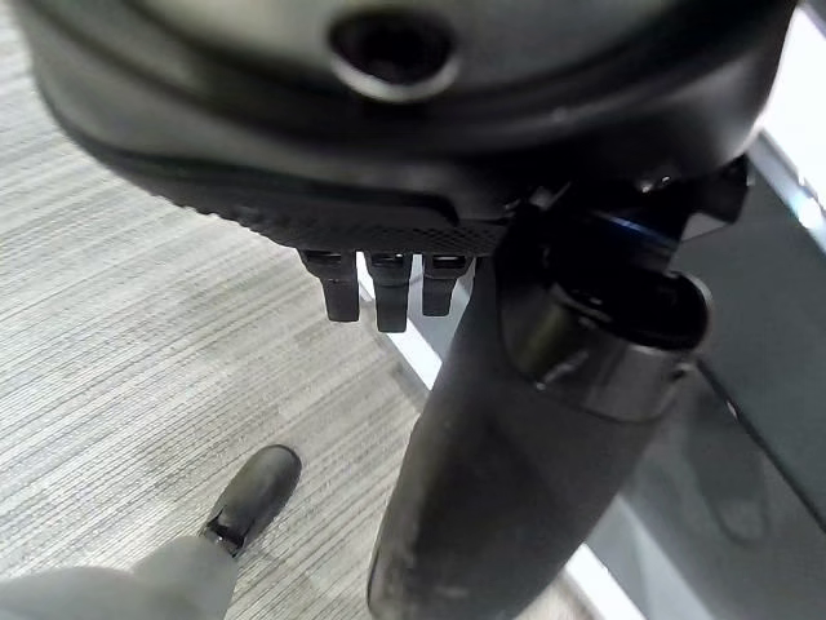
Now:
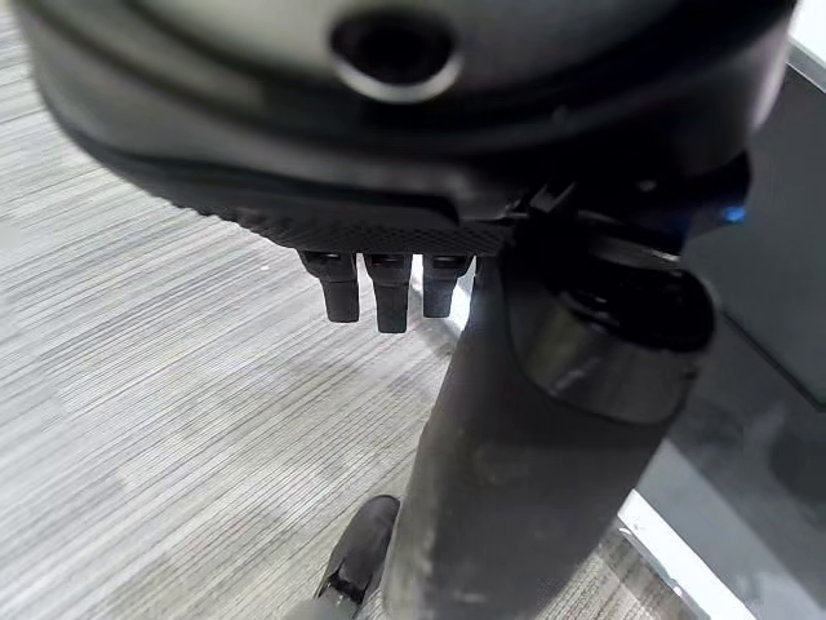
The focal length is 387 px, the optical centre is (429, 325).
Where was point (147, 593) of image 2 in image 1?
[27, 526]
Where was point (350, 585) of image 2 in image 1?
[229, 530]
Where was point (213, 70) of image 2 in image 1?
on the gripper
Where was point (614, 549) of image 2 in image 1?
hidden
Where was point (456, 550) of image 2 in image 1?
moved
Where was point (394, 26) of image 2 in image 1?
on the gripper
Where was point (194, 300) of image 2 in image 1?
[79, 227]
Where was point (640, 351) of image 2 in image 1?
on the gripper
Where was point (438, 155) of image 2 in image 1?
on the gripper
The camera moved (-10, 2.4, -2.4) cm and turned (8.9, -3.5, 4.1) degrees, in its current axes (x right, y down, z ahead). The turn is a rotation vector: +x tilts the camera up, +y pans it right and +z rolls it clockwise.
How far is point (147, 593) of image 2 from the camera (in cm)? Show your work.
In image 1: (27, 526)
Lens distortion: too large to triangulate
Depth ≈ 47.1 cm
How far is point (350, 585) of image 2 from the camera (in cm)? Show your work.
In image 1: (229, 530)
Lens distortion: small
Without the rotation = (229, 530) rotated by (-8.9, 3.5, -4.1) degrees = (257, 621)
Disparity in x = 257 - 350 = -93 px
Pixels from centre = 257 - 429 = -172 px
Depth = (focal length * move right - pixels from centre * move ahead) / disparity = (387 * (-10) - (-172) * (-2.4)) / (-93) = (-3870 - 412.8) / (-93) = -4282.8 / (-93) = 46.1 cm
